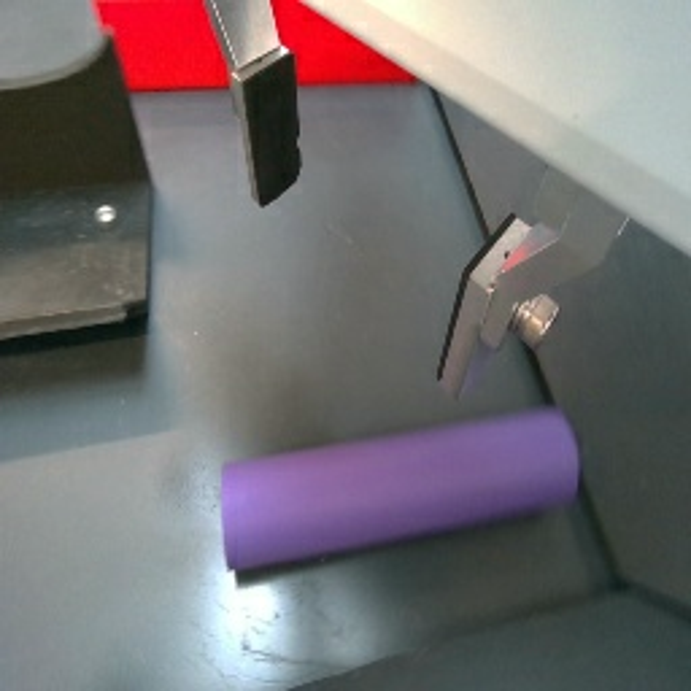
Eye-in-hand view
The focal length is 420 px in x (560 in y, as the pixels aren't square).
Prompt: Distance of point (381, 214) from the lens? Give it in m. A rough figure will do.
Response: 0.27m.

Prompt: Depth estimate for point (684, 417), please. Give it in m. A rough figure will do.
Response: 0.18m.

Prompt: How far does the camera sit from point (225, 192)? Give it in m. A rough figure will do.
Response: 0.27m.

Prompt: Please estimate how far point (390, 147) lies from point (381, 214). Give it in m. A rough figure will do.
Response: 0.05m.

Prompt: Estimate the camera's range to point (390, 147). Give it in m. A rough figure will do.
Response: 0.30m.

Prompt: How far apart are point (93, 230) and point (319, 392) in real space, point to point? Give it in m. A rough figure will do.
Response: 0.15m.

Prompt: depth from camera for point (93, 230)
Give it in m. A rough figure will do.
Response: 0.24m.

